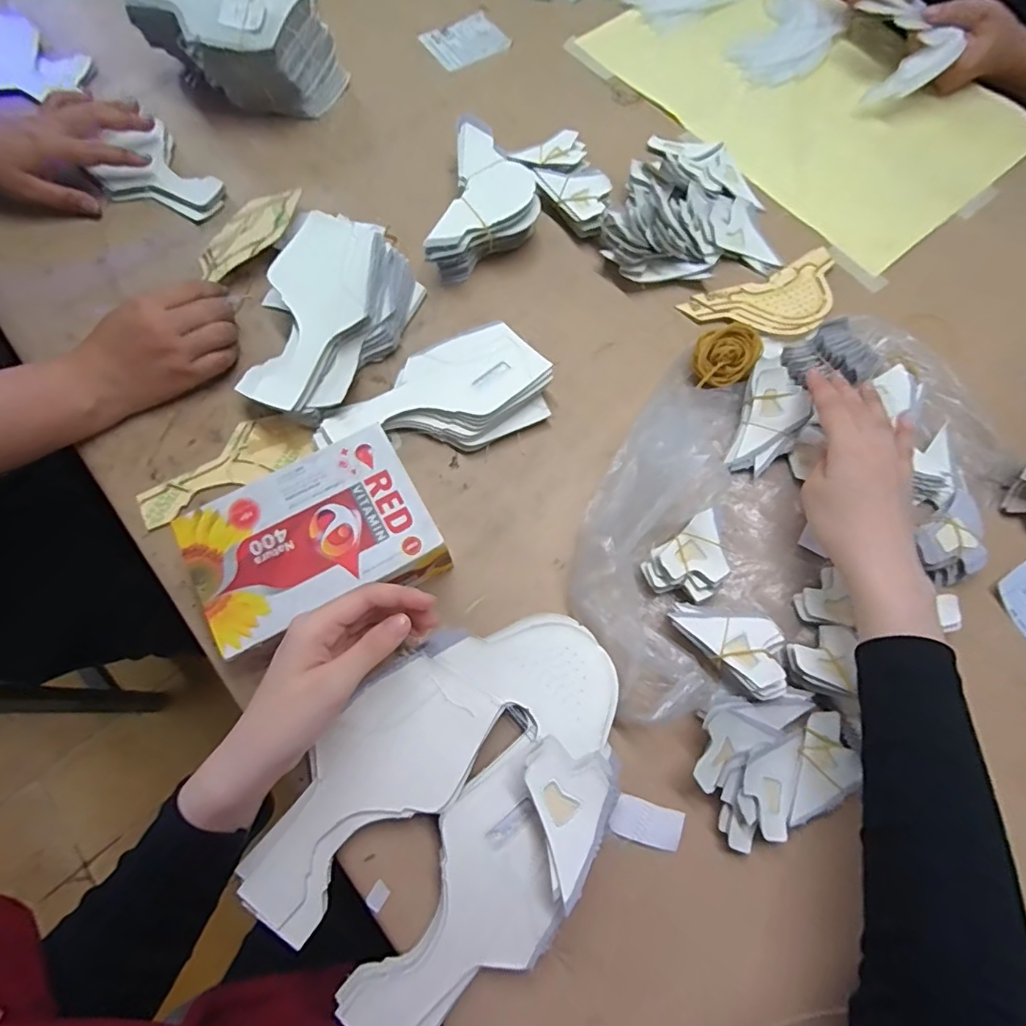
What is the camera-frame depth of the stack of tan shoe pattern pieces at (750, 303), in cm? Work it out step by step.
Edge pixels: (683, 315), (833, 258)
Actual size parallel to the image plane: about 14.7 cm
Apparent size = sqrt((833 - 683)^2 + (315 - 258)^2) = 160 px
Focal length: about 550 px
Depth = focal length * actual size / apparent size = 550 * 14.7 / 160 = 50.5 cm
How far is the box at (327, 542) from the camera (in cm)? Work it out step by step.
Edge pixels: (193, 588), (418, 494)
Actual size parallel to the image plane: about 18.0 cm
Apparent size = sqrt((418 - 193)^2 + (588 - 494)^2) = 244 px
Depth = focal length * actual size / apparent size = 550 * 18.0 / 244 = 40.6 cm
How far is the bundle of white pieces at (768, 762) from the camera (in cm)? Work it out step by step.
Edge pixels: (697, 786), (841, 718)
Actual size parallel to the image plane: about 10.8 cm
Apparent size = sqrt((841 - 697)^2 + (786 - 718)^2) = 159 px
Depth = focal length * actual size / apparent size = 550 * 10.8 / 159 = 37.4 cm
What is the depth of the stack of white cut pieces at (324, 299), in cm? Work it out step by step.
Edge pixels: (376, 226), (278, 411)
Actual size parallel to the image plane: about 18.3 cm
Apparent size = sqrt((376 - 278)^2 + (411 - 226)^2) = 209 px
Depth = focal length * actual size / apparent size = 550 * 18.3 / 209 = 48.2 cm
